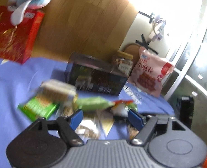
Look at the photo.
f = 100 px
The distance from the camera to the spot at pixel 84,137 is 7 inches.
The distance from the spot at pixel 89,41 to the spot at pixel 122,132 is 16 inches.
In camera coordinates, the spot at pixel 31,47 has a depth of 13 inches.
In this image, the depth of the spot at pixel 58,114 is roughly 7 inches.
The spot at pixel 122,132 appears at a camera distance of 9 inches.
